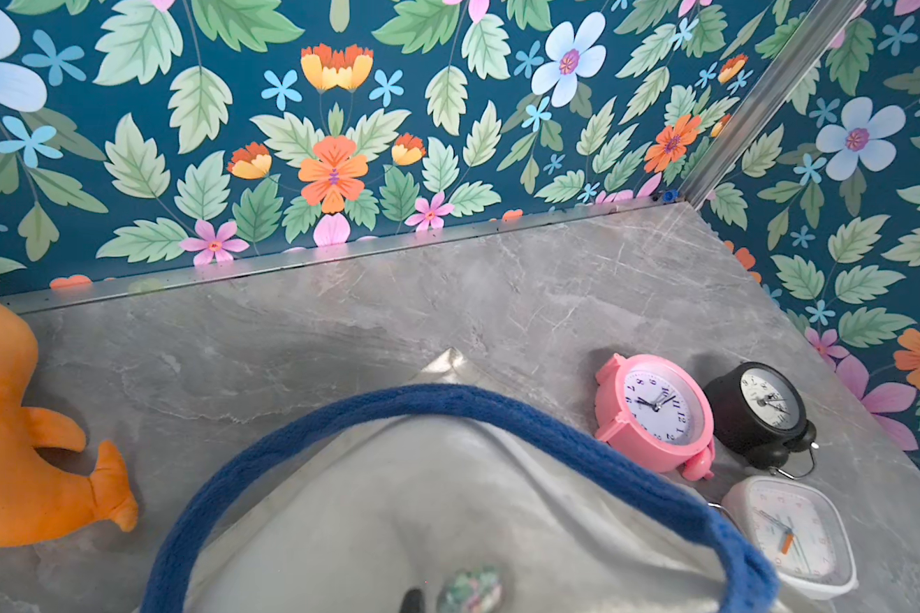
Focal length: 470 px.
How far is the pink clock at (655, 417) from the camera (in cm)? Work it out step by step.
True size ≈ 11.6 cm
Opposite edges: (596, 416), (713, 418)
Size in pixels = sqrt((713 - 596)^2 + (418 - 416)^2) = 117 px
Depth = focal length * true size / size in pixels = 470 * 11.6 / 117 = 46.6 cm
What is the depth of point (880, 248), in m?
0.60
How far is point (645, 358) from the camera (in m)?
0.49
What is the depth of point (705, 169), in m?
0.75
